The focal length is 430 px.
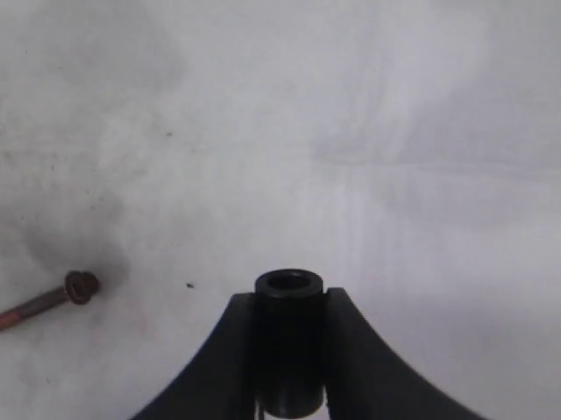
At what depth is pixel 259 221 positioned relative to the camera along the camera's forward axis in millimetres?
237

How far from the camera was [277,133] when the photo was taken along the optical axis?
0.235m

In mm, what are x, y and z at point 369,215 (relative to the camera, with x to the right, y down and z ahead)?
(45, 14, 230)

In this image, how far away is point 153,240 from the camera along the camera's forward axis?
0.797 feet

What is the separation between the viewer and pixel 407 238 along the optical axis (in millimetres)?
228

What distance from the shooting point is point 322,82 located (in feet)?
0.763

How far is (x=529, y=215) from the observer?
221 millimetres

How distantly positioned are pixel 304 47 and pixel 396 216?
10.4 cm

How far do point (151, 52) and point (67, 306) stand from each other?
6.02 inches

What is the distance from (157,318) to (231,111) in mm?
124

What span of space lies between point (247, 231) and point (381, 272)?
76mm

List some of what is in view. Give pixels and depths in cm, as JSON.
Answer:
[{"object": "bolt", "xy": [53, 298], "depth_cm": 23.9}, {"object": "black sleeve", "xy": [289, 351], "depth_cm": 9.9}]

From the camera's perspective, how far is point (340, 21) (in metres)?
0.232

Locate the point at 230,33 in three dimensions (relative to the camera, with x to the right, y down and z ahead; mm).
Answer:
(-31, -87, 238)

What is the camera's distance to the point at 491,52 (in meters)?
0.224
